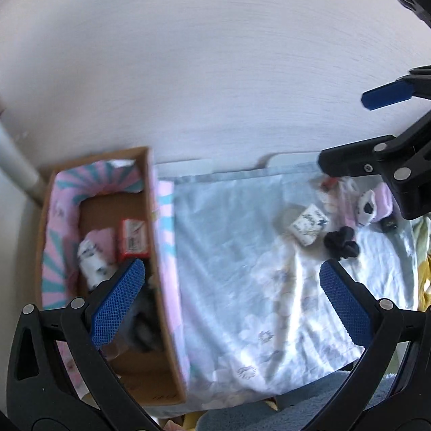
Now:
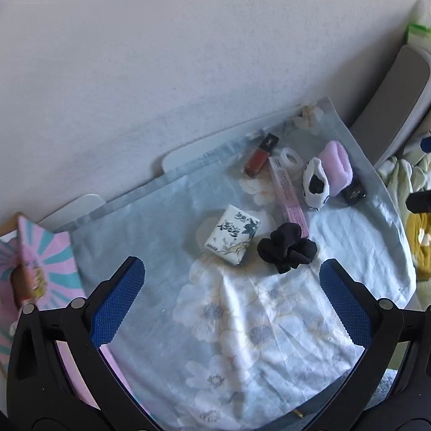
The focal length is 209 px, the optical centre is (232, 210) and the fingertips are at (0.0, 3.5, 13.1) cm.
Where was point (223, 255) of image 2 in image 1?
[302, 235]
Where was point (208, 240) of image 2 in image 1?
[294, 222]
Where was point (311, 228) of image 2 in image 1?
[357, 238]
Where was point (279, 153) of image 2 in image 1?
[346, 181]
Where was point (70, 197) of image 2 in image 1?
[192, 155]
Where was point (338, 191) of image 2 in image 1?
[380, 218]
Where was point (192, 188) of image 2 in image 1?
[284, 184]
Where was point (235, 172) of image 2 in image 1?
[315, 184]
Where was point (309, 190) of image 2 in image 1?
[363, 209]
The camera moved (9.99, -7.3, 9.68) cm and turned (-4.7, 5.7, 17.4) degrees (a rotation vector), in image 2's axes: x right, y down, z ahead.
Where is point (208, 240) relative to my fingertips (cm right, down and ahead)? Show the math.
Match in image 1: (294, 222)
Lens distortion: small
Corrected for the turn = (294, 222) rotated by (4.7, -5.7, -17.4) degrees = (271, 189)
Parallax in x = 271 − 208 = 63 px
Pixels from centre = 271 − 232 = 39 px
Depth = (focal length × move right − pixels from centre × move ahead) ÷ parallax = (209 × 9.99 − 39 × 9.68) ÷ 63 = (2087.91 − 377.52) ÷ 63 = 1710.39 ÷ 63 = 27.1 cm
Right of the camera = (x − centre x) × depth ÷ focal length = (208 − 232) × 27.1 ÷ 209 = -3.1 cm
Down from the camera = (y − centre y) × depth ÷ focal length = (240 − 210) × 27.1 ÷ 209 = 3.9 cm
From the fingertips = (right, down, depth) − fingertips = (-3.1, 3.9, 27.1) − (0.0, 3.5, 13.1) = (-3.1, 0.4, 14.0) cm
If I closed now, would that point be between the fingertips? no
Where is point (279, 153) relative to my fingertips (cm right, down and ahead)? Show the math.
Match in image 1: (346, 181)
Lens distortion: too large to triangulate
Estimated depth ≈ 33.4 cm
Right of the camera ≈ 7.9 cm
Down from the camera ≈ -9.4 cm
From the fingertips = (right, down, depth) − fingertips = (7.9, -9.4, 33.4) − (0.0, 3.5, 13.1) = (7.9, -12.9, 20.3) cm
If I closed now, would that point be between the fingertips? no
